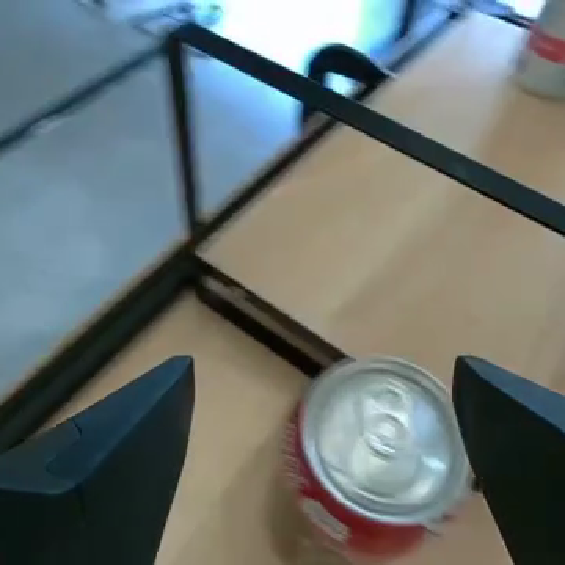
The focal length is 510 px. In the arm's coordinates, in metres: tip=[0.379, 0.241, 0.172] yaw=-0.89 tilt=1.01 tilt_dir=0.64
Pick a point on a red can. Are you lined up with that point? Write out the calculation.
Red can: pixel (380, 440)
Going straight down, the gripper lands at: (297, 466)
Gap right in the picture ≈ 0.026 m
Gap up in the picture ≈ 0.008 m
Picture right, in the arm's axes = (cos(yaw), sin(yaw)) = (cos(-0.89), sin(-0.89)) = (0.629, -0.777)
Picture up, in the arm's axes = (-sin(yaw), cos(yaw)) = (0.777, 0.629)
Move = gap right × picture right + gap up × picture up = 0.026 × (0.629, -0.777) + 0.008 × (0.777, 0.629) = (0.023, -0.015) m
Target = tip + move = (0.379, 0.241) + (0.023, -0.015) = (0.402, 0.226) m
Length of the move = √(0.023² + (-0.015)²) = 0.027 m
Lined up (within 0.02 m)? 0.027 ≥ 0.02, so no
